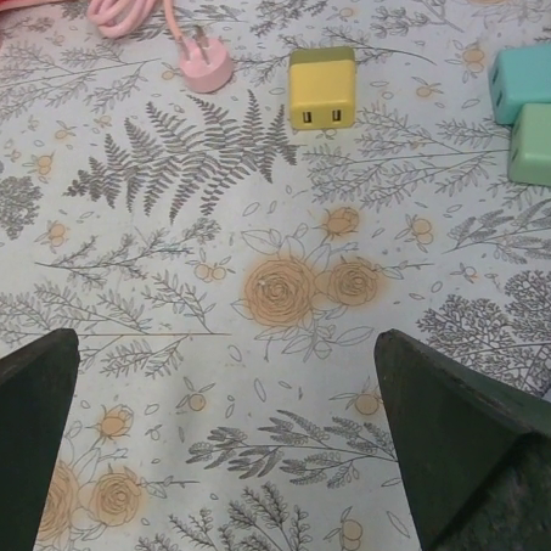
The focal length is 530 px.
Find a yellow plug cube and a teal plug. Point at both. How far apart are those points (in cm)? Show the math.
Yellow plug cube: at (321, 68), depth ≈ 32.3 cm
Teal plug: at (540, 74), depth ≈ 29.4 cm
Difference across the image ≈ 11.9 cm
Depth difference = 32.3 − 29.4 = 2.9 cm
Straight-line distance = √(difference across the image² + depth difference²) = √(11.9² + 2.9²) = 12.2 cm
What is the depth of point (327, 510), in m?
0.25
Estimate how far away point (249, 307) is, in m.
0.30
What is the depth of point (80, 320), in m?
0.32
